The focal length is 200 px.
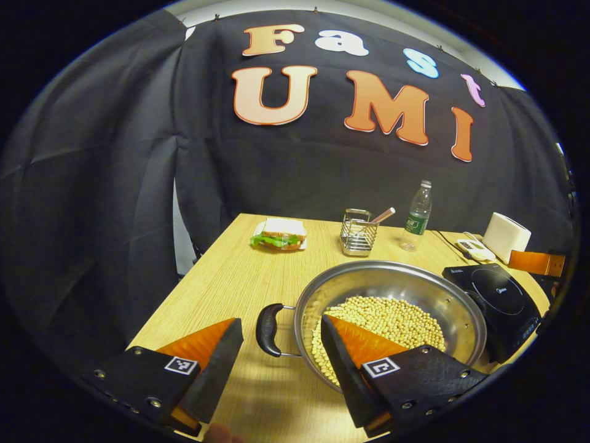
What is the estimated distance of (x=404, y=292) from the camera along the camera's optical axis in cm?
28.7

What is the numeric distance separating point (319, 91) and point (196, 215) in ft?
2.464

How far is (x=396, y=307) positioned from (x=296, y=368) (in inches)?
7.74

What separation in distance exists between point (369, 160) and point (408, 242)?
384 mm

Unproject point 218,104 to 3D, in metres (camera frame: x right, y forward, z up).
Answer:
(-0.297, 0.620, 0.540)

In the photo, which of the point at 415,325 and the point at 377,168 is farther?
the point at 377,168

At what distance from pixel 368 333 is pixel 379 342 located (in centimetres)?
1.5

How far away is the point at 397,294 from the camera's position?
0.954ft

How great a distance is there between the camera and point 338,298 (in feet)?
0.911

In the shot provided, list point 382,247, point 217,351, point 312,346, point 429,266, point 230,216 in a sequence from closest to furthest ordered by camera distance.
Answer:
point 217,351
point 312,346
point 429,266
point 382,247
point 230,216

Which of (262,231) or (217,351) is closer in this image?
(217,351)

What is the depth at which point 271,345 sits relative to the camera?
0.143 metres

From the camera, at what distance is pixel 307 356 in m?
0.134

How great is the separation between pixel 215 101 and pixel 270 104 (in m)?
0.231

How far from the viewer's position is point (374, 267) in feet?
0.983

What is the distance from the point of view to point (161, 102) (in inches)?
18.81

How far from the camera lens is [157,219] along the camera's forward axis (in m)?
0.583

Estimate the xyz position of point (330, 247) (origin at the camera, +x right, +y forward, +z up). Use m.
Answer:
(0.098, 0.519, -0.078)

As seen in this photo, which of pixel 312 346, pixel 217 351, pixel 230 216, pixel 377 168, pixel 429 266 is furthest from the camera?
pixel 230 216

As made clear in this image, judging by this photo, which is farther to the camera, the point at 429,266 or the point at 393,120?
the point at 393,120

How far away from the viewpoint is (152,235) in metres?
0.564

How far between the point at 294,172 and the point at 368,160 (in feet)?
0.980

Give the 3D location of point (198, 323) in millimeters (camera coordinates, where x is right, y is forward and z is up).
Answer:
(-132, 215, -163)
